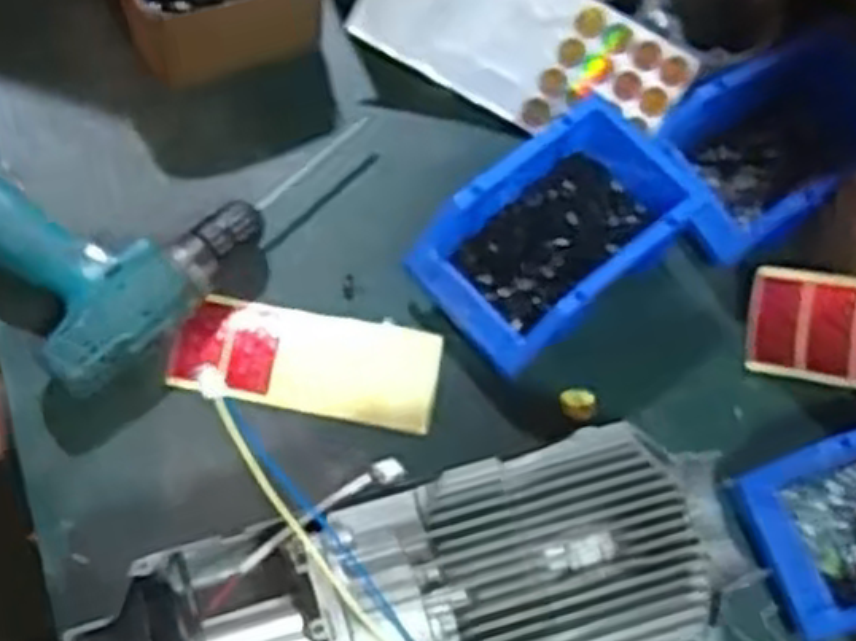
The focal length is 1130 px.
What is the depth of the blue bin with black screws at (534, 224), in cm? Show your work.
Opposite edges: (447, 320), (656, 143)
Real size ≈ 19.6 cm
Apparent size = √((656 - 447)² + (320 - 143)²) = 274 px
Distance = focal length × real size / apparent size = 1130 × 19.6 / 274 = 80.8 cm
